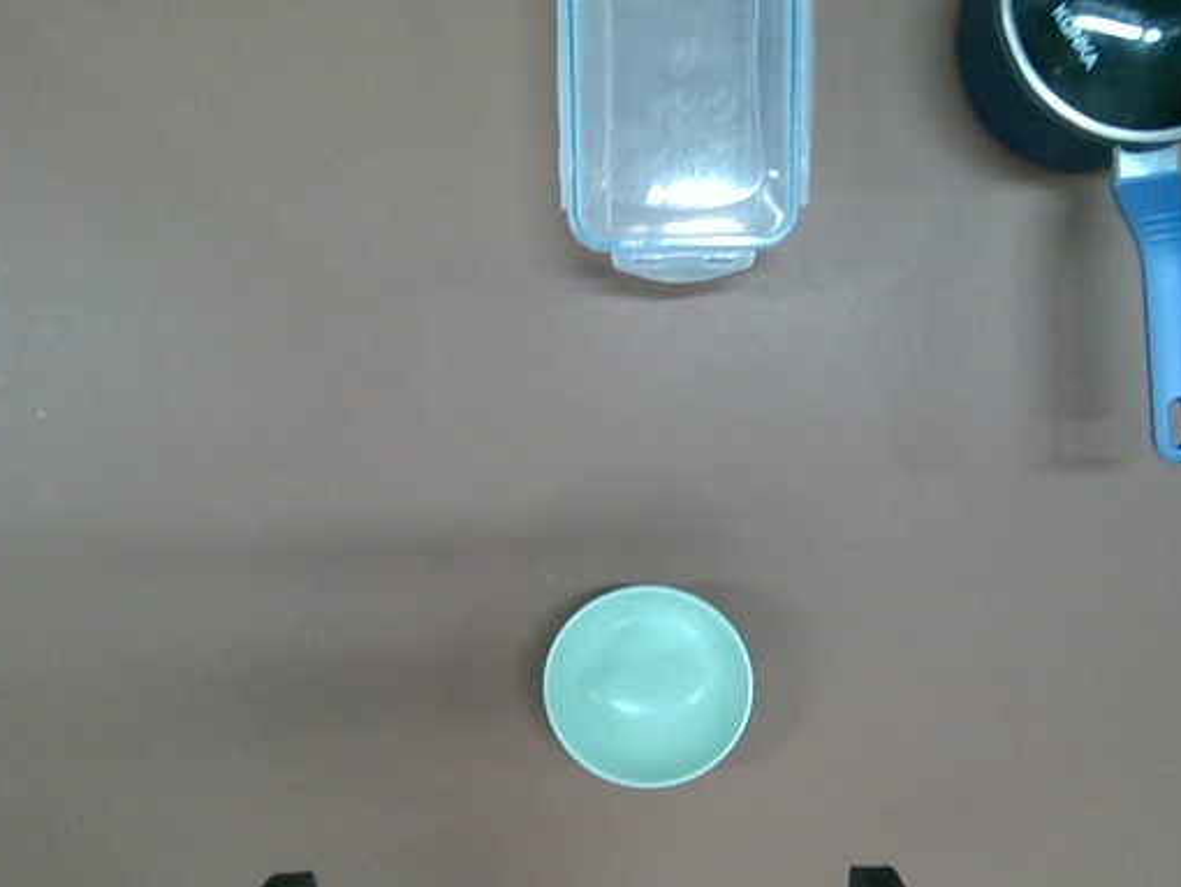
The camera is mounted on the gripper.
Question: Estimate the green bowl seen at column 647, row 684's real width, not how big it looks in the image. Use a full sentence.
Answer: The real width of the green bowl seen at column 647, row 684 is roughly 13.6 cm.

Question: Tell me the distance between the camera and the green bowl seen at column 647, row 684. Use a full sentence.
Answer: The green bowl seen at column 647, row 684 is at a depth of 61.9 cm.

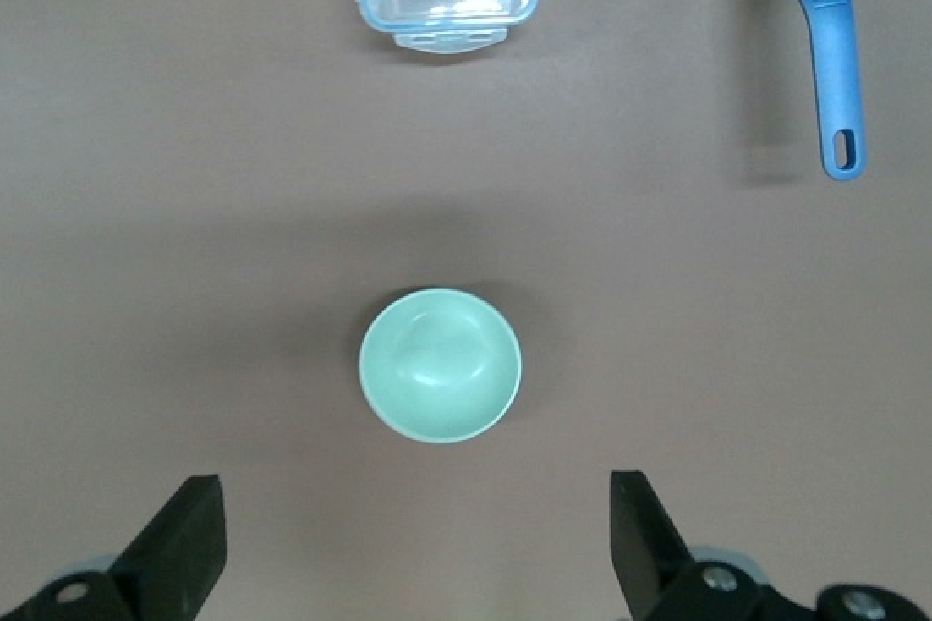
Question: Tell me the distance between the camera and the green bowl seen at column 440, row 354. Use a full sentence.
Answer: The green bowl seen at column 440, row 354 is at a depth of 58.9 cm.

